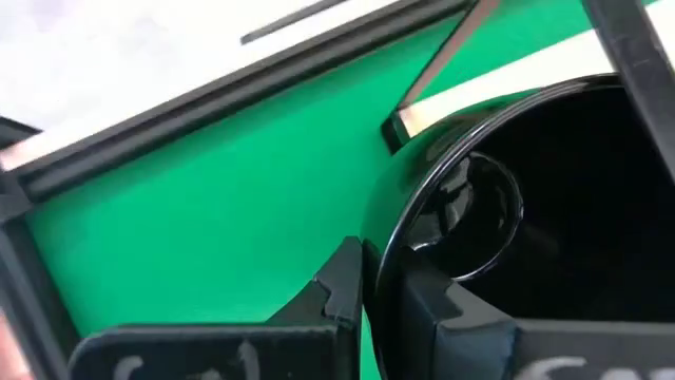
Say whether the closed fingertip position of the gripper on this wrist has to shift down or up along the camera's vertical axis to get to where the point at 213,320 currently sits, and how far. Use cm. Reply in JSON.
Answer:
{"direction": "down", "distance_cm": 6.9}

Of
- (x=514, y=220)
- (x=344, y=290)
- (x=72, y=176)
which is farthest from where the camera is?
(x=72, y=176)

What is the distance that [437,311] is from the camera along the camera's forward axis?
6.1 centimetres

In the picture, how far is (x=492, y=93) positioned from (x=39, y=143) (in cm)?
29.9

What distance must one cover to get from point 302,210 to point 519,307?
151 mm

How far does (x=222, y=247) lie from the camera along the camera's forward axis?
24.1 centimetres

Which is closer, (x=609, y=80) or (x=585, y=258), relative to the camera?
(x=609, y=80)

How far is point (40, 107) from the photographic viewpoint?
0.244 metres

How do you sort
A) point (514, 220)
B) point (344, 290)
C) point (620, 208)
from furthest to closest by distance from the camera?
point (514, 220)
point (620, 208)
point (344, 290)

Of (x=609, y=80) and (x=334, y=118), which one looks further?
(x=334, y=118)

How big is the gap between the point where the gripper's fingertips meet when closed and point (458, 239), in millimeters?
59

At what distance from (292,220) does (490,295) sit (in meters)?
0.143

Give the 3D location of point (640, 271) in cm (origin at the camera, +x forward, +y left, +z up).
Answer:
(11.6, -10.4, -2.7)

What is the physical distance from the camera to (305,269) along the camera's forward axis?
0.242 meters

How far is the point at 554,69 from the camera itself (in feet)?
0.706

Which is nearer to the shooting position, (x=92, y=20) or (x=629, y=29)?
(x=629, y=29)

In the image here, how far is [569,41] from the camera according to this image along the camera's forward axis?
218mm

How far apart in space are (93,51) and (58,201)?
0.371 ft

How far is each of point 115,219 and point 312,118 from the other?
6.16 inches

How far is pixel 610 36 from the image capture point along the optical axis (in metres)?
0.074

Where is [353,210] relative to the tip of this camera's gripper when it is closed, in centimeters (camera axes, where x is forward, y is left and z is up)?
(13.8, 0.0, 0.7)

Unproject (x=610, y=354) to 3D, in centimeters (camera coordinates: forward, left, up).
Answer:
(3.6, -2.9, -1.7)

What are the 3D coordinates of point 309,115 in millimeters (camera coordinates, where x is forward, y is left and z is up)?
(251, 23, 57)

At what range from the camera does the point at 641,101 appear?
0.243 feet

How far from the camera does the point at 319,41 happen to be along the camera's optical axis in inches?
9.46

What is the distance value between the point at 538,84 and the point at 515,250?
126mm

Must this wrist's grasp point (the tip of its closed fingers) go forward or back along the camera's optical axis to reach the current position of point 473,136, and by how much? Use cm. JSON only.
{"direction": "back", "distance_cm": 3.2}
